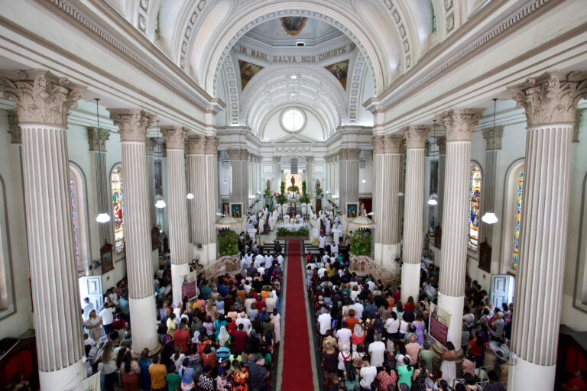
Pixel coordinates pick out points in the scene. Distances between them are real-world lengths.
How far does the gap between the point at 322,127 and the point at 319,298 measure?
28946 mm

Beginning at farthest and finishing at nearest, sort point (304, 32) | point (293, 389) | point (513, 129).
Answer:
point (304, 32) → point (513, 129) → point (293, 389)

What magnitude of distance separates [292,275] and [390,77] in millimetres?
9138

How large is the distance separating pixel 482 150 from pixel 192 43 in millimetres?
10787

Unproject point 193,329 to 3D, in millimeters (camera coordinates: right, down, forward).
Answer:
(-2368, 3185, 7465)

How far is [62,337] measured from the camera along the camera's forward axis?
4.78m

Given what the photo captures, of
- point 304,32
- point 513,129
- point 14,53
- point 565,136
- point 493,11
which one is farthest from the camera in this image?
point 304,32

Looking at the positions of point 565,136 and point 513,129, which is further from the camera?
point 513,129

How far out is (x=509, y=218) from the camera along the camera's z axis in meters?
10.3

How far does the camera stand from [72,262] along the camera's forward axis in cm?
495

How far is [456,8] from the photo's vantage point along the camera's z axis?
669cm

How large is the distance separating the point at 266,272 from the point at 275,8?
10.3 metres

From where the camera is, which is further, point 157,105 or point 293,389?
point 157,105

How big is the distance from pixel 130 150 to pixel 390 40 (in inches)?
376

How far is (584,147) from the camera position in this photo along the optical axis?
23.7 feet

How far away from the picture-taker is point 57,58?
15.1 ft

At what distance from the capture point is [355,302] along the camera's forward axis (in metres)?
8.85

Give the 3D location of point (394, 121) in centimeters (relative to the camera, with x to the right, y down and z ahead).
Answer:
(363, -269, 1137)

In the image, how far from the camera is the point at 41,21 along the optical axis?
4.30 metres

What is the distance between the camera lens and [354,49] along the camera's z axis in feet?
60.6

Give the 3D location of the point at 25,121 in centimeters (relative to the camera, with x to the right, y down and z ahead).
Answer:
(-368, -101, 432)

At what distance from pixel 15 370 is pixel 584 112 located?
1334cm

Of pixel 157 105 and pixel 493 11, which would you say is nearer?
pixel 493 11
